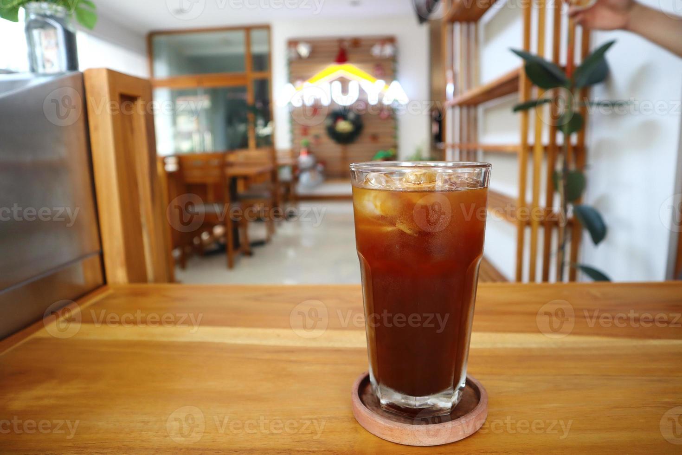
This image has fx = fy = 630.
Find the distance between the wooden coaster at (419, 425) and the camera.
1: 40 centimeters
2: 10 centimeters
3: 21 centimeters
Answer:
1
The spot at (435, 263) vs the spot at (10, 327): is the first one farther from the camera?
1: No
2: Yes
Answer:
1
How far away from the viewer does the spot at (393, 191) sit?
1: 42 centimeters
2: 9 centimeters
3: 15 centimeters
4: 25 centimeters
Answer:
1
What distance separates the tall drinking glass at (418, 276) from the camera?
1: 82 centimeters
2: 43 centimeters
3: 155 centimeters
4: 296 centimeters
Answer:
2
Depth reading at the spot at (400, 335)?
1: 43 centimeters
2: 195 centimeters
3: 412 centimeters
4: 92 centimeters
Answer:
1
